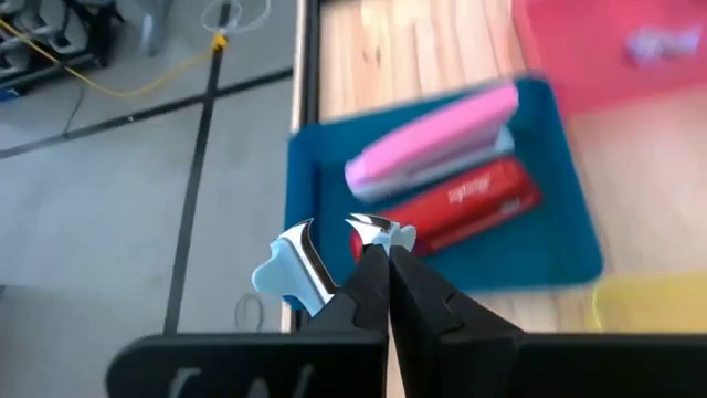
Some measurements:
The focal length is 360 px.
shallower of the surface at <251, 16> and the light-blue staple remover @ <289, 271> = the light-blue staple remover @ <289, 271>
the surface at <139, 77> z distance from camera = 219.6 centimetres
the surface at <347, 147> / the light-blue staple remover @ <289, 271> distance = 28.6 centimetres
the surface at <432, 180> depth from viewpoint = 37.6 centimetres
less depth (the surface at <19, 312> vs the surface at <347, 147>) = the surface at <347, 147>
lens-to-surface at <371, 114> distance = 35.4 centimetres
depth reading for the surface at <12, 284> = 187.4 centimetres
distance between the surface at <371, 114> and the surface at <432, 180> = 9.4 centimetres
